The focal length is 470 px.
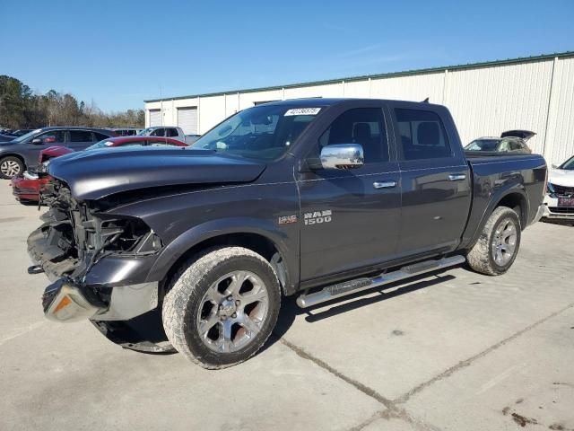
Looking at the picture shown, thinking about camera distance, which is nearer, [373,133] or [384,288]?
[373,133]

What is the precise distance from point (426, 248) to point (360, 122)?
1472mm

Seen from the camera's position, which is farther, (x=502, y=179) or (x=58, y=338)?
(x=502, y=179)

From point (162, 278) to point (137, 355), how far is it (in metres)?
0.90

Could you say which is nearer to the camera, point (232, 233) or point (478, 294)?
point (232, 233)

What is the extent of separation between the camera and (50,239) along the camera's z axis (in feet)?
12.3

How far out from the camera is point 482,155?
18.6 ft

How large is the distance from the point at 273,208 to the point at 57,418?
6.12 feet

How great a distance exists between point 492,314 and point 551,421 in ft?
5.73

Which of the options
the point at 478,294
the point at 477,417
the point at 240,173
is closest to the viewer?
the point at 477,417

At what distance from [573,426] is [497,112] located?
20239 millimetres

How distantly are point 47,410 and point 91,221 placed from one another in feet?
3.86

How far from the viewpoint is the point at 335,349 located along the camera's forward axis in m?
3.64

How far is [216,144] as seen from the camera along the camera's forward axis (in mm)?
4297

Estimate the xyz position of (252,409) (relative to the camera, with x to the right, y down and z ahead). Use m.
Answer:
(-0.21, 1.18, 2.85)

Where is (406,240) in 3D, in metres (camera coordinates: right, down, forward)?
(1.12, 0.23, 4.39)

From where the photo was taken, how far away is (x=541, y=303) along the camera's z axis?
4.76m

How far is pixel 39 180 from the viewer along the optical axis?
9.12 meters

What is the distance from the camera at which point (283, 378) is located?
321cm

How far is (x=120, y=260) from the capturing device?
114 inches

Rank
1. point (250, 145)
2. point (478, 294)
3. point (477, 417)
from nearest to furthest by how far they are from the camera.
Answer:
point (477, 417)
point (250, 145)
point (478, 294)

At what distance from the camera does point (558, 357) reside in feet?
11.6

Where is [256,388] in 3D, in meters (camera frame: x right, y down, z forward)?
(-0.20, 1.14, 3.09)
